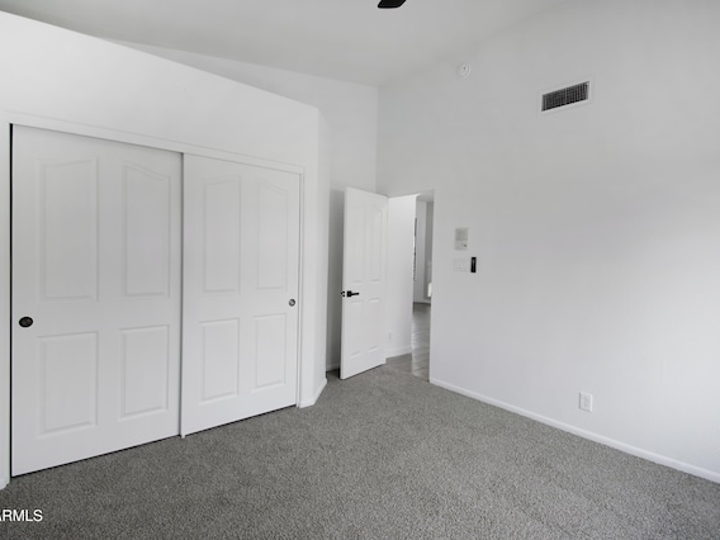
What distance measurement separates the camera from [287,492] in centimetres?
216

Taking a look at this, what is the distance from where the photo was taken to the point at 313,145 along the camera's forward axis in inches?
132

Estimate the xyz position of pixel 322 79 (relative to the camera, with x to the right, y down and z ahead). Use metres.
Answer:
(-0.42, -2.12, 4.25)

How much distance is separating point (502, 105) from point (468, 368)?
8.04 ft

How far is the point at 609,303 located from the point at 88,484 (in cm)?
356

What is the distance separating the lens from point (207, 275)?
286cm

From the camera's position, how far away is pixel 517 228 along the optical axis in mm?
3337

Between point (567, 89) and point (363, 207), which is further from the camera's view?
point (363, 207)

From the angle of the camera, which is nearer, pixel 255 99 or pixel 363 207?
pixel 255 99

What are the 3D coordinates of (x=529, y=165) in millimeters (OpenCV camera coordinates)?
(1433, -886, 3249)

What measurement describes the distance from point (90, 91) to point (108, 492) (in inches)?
92.6

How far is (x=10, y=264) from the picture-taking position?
2184 mm

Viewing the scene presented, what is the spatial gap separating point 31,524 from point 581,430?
348 cm

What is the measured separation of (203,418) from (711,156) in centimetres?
383

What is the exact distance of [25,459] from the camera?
7.42 feet

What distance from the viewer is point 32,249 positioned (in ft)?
7.36

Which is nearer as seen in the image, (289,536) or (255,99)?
(289,536)

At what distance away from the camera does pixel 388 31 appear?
3310mm

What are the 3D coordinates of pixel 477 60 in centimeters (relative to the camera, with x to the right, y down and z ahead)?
(110, -197, 359)

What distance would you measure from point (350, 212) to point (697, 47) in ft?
9.40

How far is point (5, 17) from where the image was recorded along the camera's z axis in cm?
209

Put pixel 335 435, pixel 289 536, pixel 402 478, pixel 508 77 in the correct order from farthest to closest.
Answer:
pixel 508 77
pixel 335 435
pixel 402 478
pixel 289 536

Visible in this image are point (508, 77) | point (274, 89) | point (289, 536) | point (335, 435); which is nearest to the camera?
point (289, 536)
